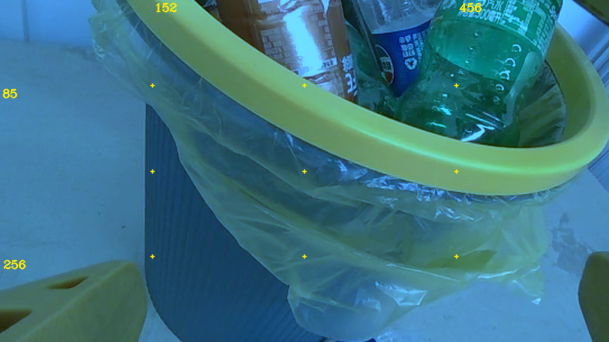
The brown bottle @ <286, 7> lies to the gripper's left.
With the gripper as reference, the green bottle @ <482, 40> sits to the right.
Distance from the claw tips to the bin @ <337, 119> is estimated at 2 in.
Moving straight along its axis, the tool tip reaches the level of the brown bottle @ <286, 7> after 5 in.
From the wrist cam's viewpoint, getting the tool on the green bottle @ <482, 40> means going up.
